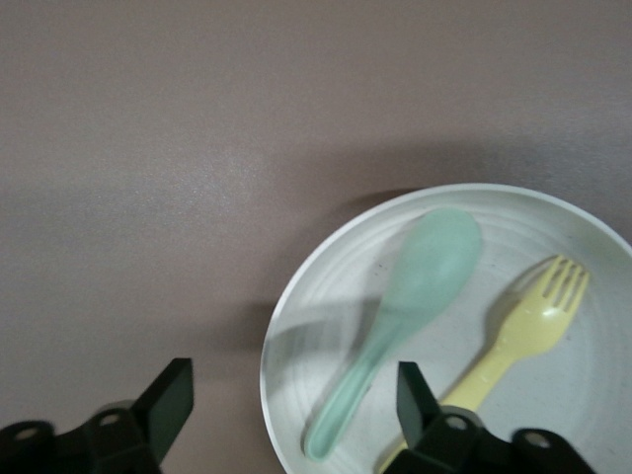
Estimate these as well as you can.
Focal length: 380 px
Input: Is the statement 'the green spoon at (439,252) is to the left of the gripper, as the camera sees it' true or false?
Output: false
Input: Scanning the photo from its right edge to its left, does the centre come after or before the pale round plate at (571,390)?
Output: after
